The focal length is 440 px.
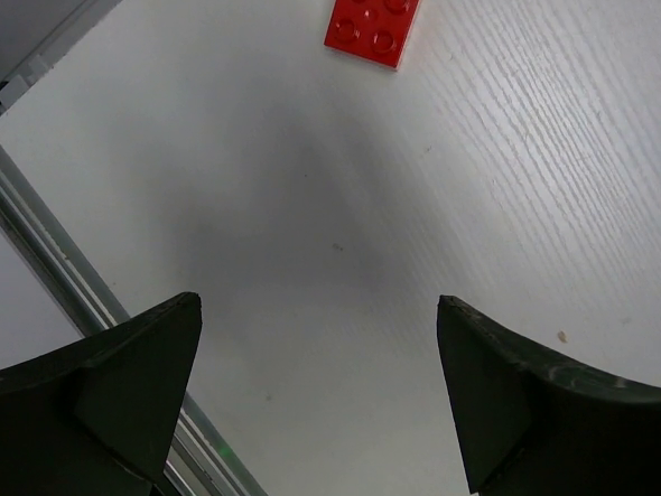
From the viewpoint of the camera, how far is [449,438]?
0.247m

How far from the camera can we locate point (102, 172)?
9.37 inches

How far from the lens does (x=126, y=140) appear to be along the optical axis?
0.754 feet

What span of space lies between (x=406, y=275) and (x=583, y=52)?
12.4 centimetres

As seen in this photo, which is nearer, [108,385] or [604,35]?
[108,385]

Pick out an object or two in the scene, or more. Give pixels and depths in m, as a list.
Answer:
- red brick (373,24): 0.179 m

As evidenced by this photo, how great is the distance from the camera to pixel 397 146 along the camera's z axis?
0.675ft

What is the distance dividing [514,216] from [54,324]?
0.892ft

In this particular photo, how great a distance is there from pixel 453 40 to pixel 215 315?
0.606 ft

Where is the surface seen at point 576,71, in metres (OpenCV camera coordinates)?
(0.103, -0.074, 0.183)

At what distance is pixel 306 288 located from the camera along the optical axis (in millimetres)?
236

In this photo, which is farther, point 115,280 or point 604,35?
point 115,280

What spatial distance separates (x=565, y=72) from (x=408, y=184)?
8.0cm

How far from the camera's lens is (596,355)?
21.7 cm

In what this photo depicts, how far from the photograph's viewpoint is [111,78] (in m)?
0.222

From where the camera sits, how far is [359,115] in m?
0.205

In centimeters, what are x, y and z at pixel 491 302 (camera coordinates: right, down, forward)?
(8.1, 2.8, 21.9)

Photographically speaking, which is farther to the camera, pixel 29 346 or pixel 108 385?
pixel 29 346
